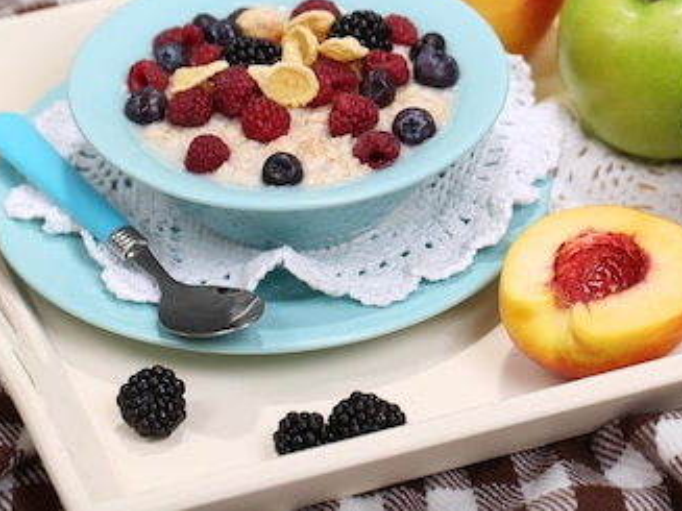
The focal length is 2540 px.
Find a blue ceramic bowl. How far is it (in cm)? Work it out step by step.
Location: (303, 201)
Edges: (69, 101), (507, 88)
Apparent size = sqrt((507 - 69)^2 + (101 - 88)^2) = 438 px
Actual size ≈ 15.2 cm
Distance from the camera = focal length * actual size / apparent size = 2540 * 15.2 / 438 = 88.1 cm
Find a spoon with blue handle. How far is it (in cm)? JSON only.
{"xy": [119, 232], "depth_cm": 87.9}
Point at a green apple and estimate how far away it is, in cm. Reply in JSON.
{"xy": [651, 38], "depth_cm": 91.7}
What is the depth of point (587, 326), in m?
0.825
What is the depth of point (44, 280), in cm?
86.9
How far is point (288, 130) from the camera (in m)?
0.866
